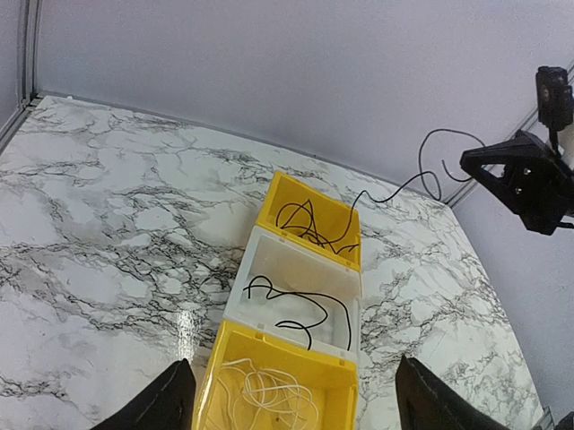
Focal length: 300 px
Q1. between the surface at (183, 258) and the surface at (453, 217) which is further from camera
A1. the surface at (453, 217)

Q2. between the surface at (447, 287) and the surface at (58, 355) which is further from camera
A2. the surface at (447, 287)

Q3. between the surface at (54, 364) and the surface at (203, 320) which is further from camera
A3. the surface at (203, 320)

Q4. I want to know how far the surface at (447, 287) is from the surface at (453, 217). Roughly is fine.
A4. roughly 350 mm

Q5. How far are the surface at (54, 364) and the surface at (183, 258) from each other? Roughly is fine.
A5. roughly 199 mm

